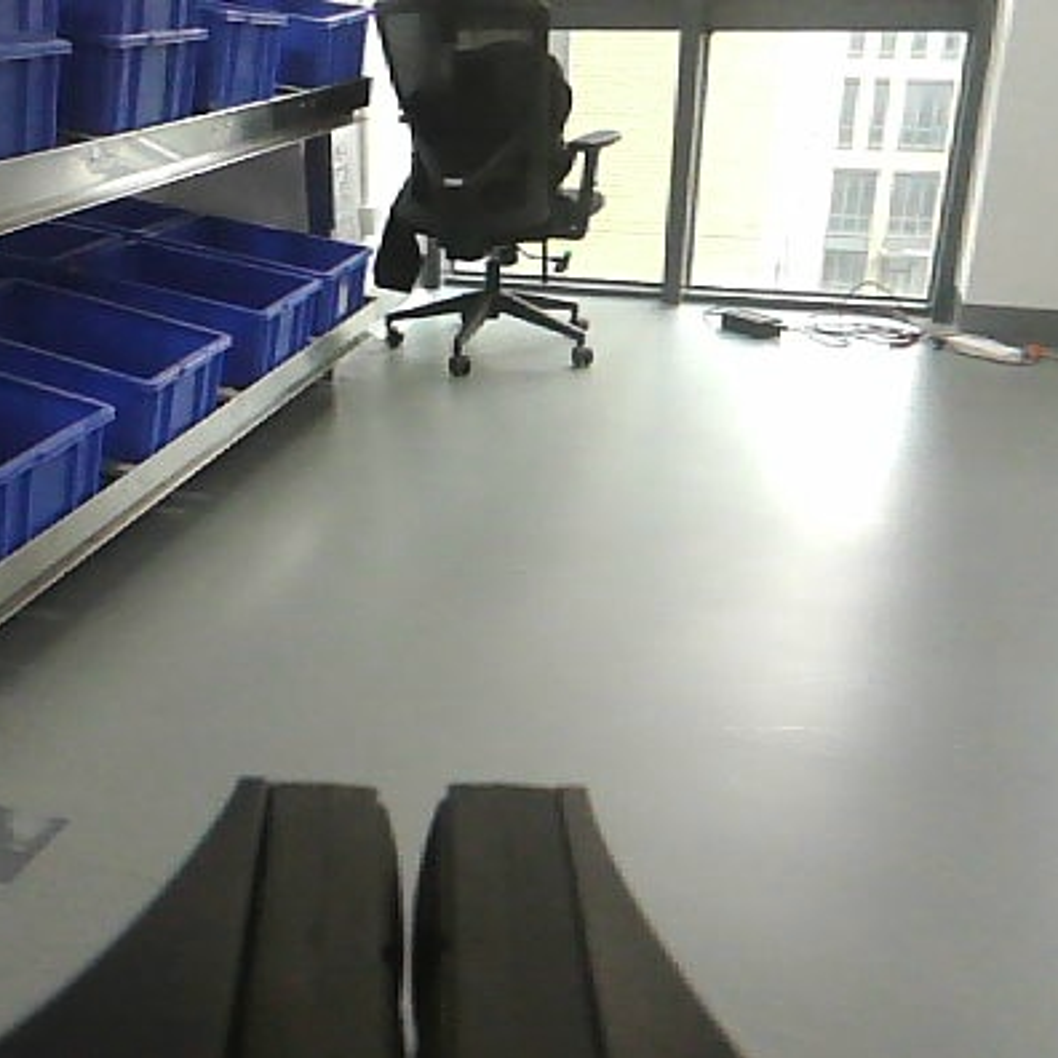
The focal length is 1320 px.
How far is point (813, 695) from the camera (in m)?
2.036
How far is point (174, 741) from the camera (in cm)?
193.8
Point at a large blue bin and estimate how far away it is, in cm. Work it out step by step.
Location: (257, 305)
Edge pixels: (69, 283), (308, 339)
Size in the image = sqrt((308 - 69)^2 + (339 - 283)^2) = 245 px
Actual size ≈ 55.0 cm
Depth = focal length * actual size / size in the image = 1320 * 55.0 / 245 = 296.3 cm
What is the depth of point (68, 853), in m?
1.674
